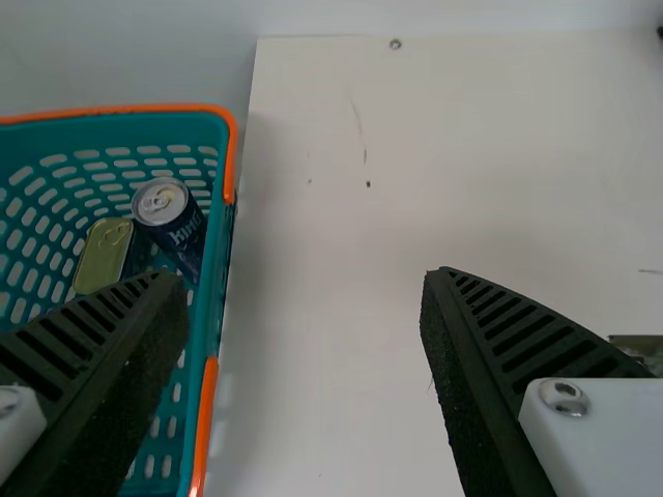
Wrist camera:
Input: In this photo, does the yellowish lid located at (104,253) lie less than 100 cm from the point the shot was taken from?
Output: Yep.
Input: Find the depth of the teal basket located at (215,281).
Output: ~30.0 cm.
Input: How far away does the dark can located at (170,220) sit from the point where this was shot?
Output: ~37.2 cm.
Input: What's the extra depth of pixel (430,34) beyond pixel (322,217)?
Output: ~11.0 cm.
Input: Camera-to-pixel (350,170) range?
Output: ~40.8 cm.
